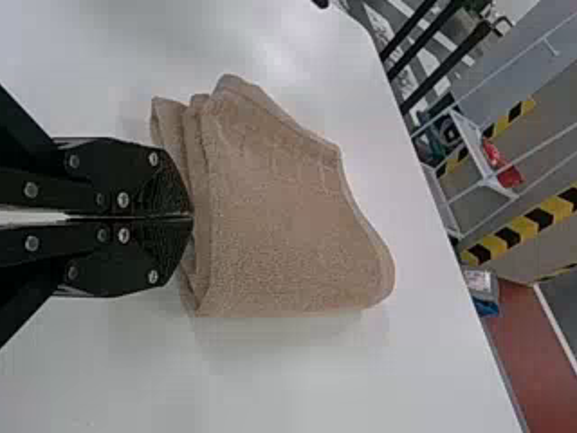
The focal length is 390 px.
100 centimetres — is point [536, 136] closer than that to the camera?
nope
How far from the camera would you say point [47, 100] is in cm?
32.3 centimetres
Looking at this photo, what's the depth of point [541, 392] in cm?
196.4 centimetres
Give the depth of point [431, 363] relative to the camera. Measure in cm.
38.1 centimetres
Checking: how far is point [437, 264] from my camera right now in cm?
48.7 centimetres
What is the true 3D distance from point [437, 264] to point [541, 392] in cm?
207.4 centimetres
